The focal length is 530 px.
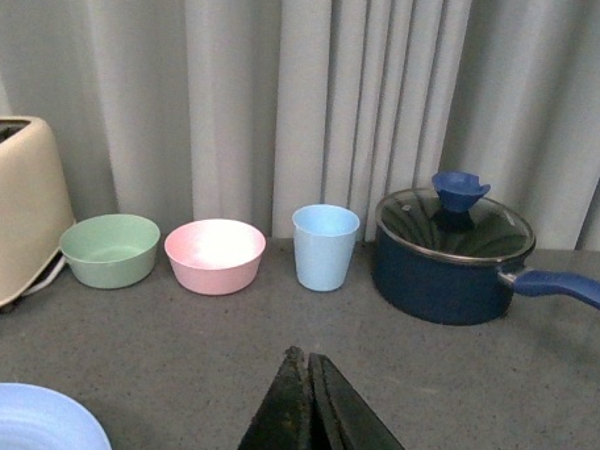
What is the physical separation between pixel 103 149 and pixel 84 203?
0.308 feet

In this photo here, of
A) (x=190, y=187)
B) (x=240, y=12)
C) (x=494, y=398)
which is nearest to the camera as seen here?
(x=494, y=398)

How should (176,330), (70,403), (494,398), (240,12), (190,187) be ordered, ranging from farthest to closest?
(190,187)
(240,12)
(176,330)
(494,398)
(70,403)

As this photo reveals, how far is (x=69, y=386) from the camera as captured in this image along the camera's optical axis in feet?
1.49

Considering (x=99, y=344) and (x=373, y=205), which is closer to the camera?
(x=99, y=344)

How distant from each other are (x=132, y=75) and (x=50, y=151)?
13.7cm

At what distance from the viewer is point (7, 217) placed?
0.53 metres

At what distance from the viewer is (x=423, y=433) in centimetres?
43.8

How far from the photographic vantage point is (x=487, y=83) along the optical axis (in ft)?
2.20

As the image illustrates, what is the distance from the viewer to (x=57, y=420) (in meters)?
0.38

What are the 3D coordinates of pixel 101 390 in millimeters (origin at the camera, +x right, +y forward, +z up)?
(-179, 451, -149)

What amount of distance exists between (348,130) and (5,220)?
40.4 centimetres

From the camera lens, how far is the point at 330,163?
2.229 feet

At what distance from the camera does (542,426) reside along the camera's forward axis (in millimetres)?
454

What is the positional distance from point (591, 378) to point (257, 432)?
1.759ft

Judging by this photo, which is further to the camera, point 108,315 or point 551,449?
point 108,315

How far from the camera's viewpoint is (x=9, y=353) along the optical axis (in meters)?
0.48

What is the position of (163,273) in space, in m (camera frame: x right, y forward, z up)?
(-0.167, 0.628, -0.059)

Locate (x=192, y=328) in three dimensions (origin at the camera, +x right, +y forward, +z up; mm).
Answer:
(-113, 540, -109)

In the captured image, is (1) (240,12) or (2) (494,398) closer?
(2) (494,398)

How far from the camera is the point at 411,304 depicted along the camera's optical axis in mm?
579

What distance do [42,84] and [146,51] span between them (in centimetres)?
14.6

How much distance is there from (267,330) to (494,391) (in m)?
0.22
